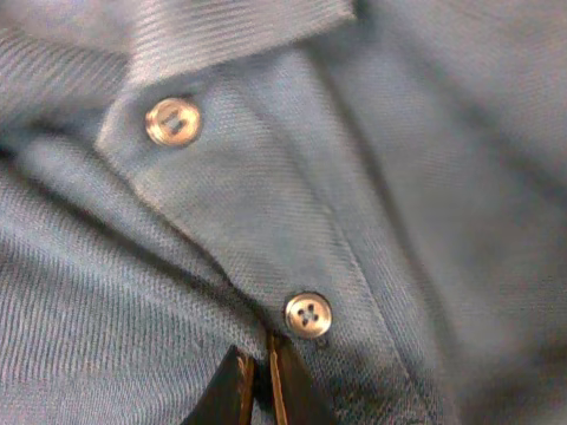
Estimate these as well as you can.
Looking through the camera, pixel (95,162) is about 10.2 centimetres away.
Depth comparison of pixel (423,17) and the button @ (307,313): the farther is pixel (423,17).
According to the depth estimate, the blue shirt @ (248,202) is 10.6 centimetres from the camera.
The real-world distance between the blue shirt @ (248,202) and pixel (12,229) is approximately 6.2 centimetres.
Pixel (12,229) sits 9.6 centimetres from the camera.
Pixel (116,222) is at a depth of 10.2 centimetres.
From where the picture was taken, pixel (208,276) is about 10.2 centimetres away.
